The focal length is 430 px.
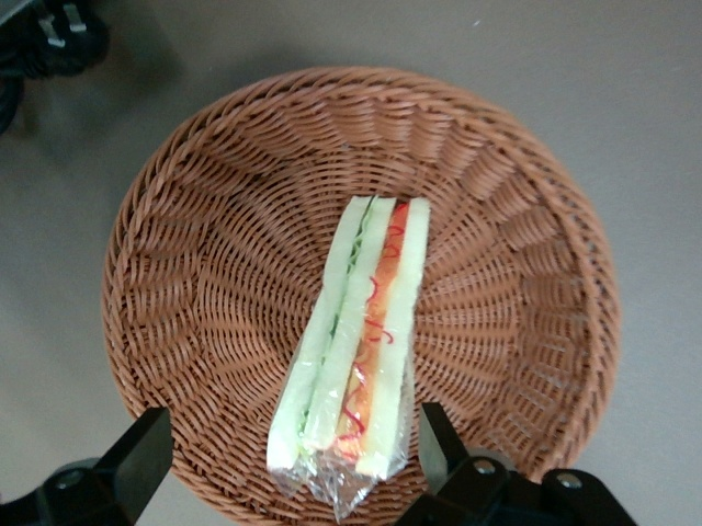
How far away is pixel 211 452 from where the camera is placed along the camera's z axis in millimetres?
288

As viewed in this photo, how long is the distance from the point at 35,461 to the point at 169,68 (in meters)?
0.332

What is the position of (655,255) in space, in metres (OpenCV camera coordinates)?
(0.188, -0.008, 0.264)

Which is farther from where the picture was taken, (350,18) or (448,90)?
(350,18)

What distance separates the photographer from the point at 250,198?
0.893 ft

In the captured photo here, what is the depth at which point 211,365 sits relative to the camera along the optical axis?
11.85 inches

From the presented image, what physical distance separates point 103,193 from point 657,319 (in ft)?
1.247

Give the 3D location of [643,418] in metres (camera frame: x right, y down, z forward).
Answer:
(0.197, 0.102, 0.287)

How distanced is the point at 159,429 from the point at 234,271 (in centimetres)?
15.6

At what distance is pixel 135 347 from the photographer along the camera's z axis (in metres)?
0.265

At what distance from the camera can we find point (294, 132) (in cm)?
24.1

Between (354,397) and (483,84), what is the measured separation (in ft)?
0.643

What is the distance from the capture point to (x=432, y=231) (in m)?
0.260

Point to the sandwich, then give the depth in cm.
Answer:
(362, 330), 19.8 cm

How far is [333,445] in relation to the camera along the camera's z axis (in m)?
0.173

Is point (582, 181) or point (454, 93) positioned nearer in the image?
point (454, 93)

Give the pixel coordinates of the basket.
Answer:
(210,242)

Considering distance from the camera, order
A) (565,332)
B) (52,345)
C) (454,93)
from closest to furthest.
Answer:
(454,93) < (565,332) < (52,345)

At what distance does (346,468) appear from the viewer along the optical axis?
175 mm
